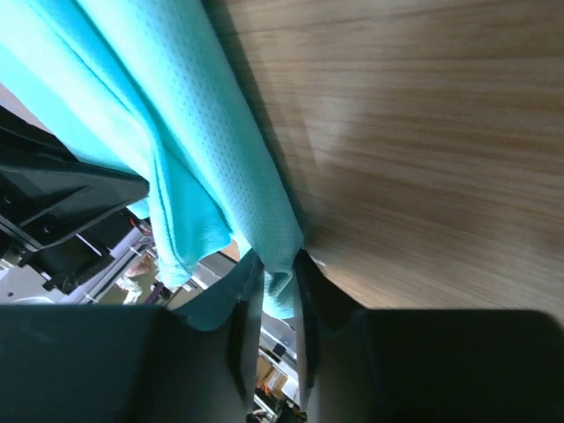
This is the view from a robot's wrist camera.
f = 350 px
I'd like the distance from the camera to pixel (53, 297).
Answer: 45.3 cm
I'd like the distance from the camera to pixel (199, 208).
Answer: 14.7 cm
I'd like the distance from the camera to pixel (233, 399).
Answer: 7.3 cm
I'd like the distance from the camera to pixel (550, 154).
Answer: 4.8 cm
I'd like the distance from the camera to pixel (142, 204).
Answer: 25.2 cm
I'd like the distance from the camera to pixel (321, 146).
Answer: 8.3 cm
